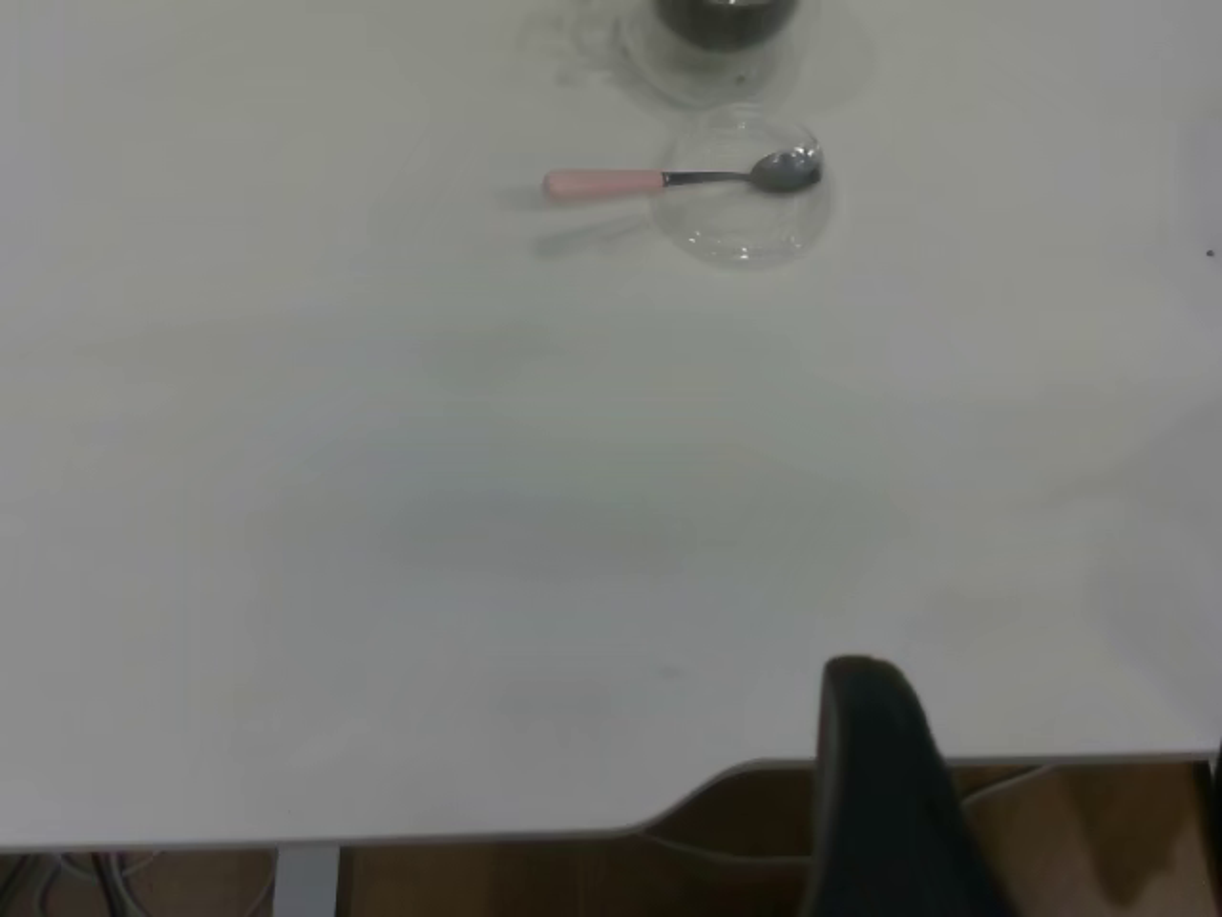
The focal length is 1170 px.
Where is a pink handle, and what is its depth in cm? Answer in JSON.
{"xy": [575, 182], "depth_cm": 57.5}
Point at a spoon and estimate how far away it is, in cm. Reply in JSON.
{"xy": [791, 170], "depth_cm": 57.9}
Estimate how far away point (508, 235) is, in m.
0.563
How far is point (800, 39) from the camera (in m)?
0.621
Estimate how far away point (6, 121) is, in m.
0.576
